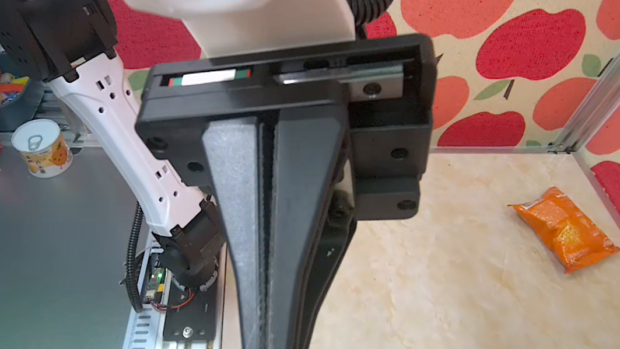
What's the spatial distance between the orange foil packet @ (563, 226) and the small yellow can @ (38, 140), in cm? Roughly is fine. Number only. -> 89
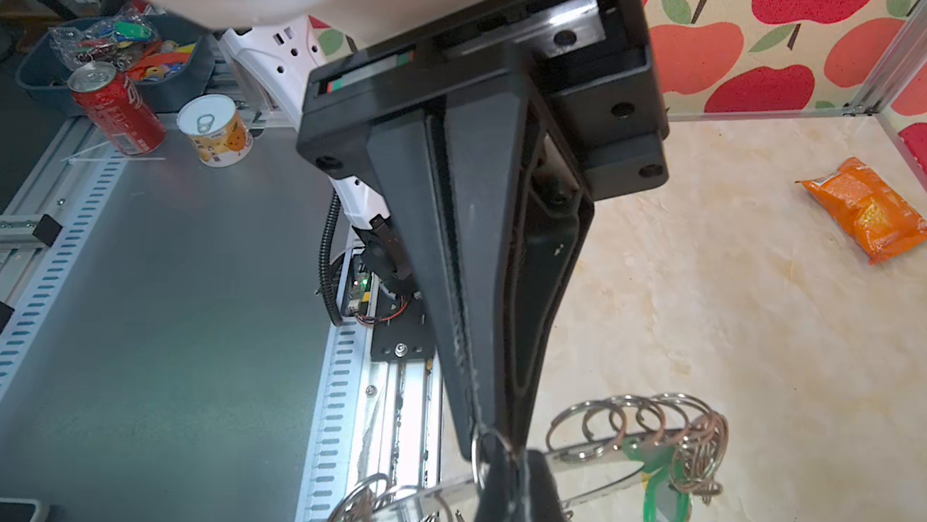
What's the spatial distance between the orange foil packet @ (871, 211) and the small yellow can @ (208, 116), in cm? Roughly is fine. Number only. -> 90
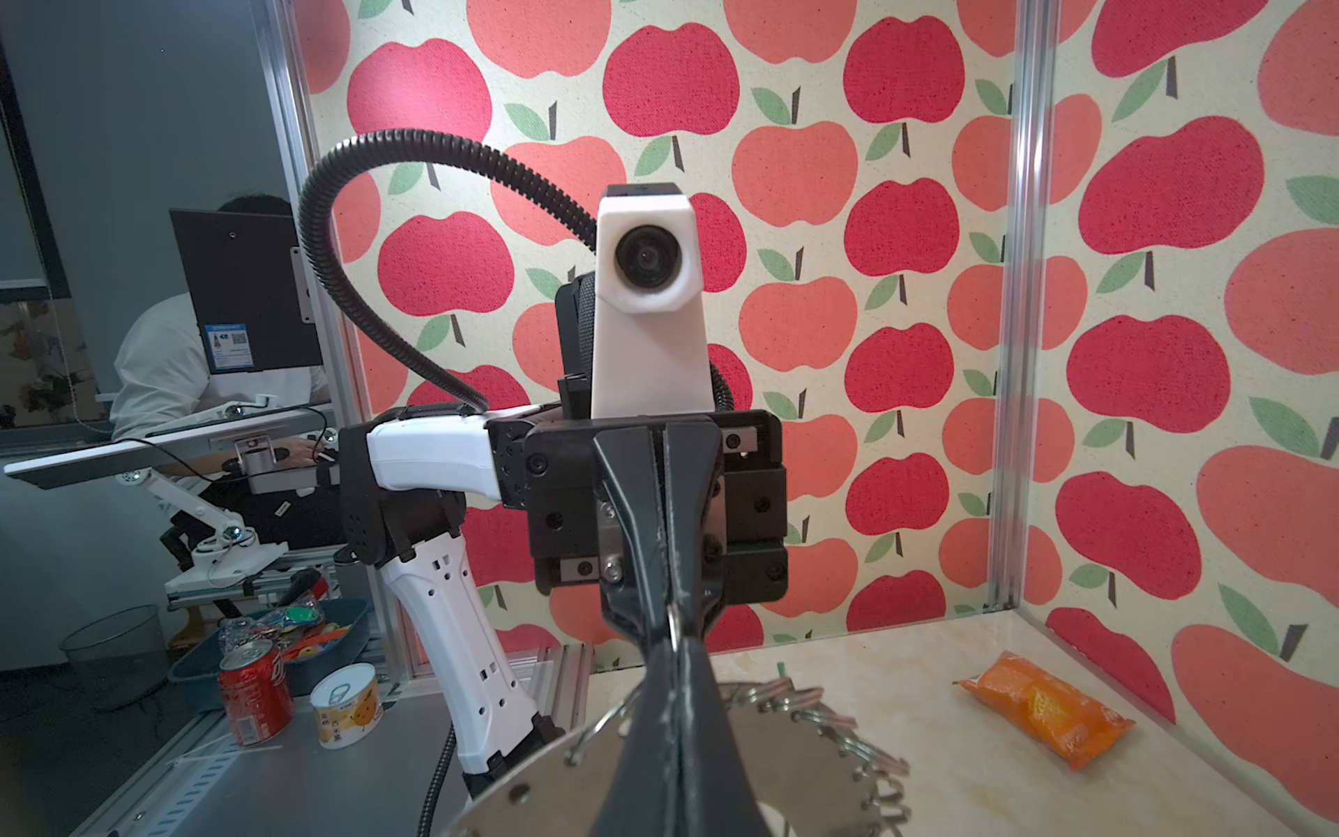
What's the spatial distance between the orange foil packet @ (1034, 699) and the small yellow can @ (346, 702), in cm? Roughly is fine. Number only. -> 87
